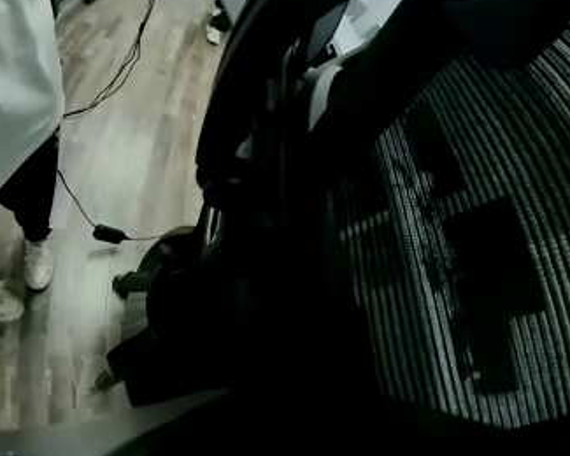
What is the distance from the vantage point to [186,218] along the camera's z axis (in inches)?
47.07

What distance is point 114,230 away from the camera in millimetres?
856

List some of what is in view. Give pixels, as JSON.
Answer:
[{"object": "cable", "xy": [109, 235]}]

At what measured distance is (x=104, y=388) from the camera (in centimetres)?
68.1

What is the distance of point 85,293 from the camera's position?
0.774 m

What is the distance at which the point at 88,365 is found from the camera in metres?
0.683
